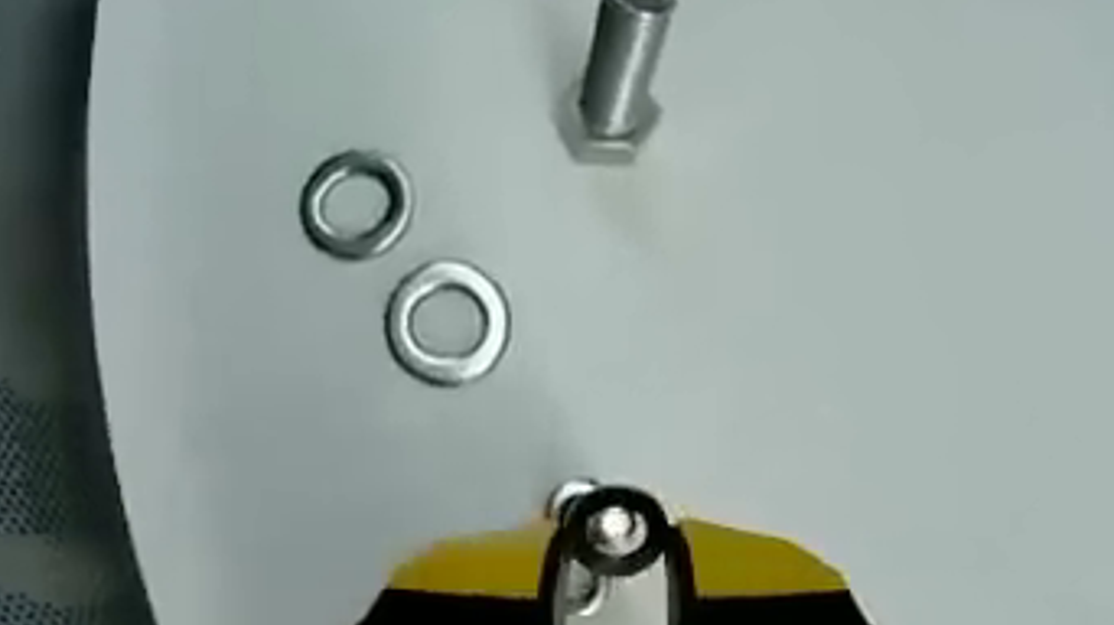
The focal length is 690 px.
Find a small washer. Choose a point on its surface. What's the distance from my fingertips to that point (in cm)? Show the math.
Where the fingertips would meet: at (645, 505), depth ≈ 12.8 cm
Small washer: at (441, 275), depth ≈ 20.1 cm
Ahead = object depth - fingertip depth = 20.1 - 12.8 = 7.3 cm
Right of the fingertips ≈ -5.5 cm
Down from the fingertips ≈ -4.0 cm
Straight-line distance = sqrt(ahead^2 + right^2 + down^2) = sqrt(7.3^2 + (-5.5)^2 + (-4.0)^2) = 10.0 cm
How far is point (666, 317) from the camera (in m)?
0.206
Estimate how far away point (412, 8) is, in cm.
24.1
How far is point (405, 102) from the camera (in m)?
0.224
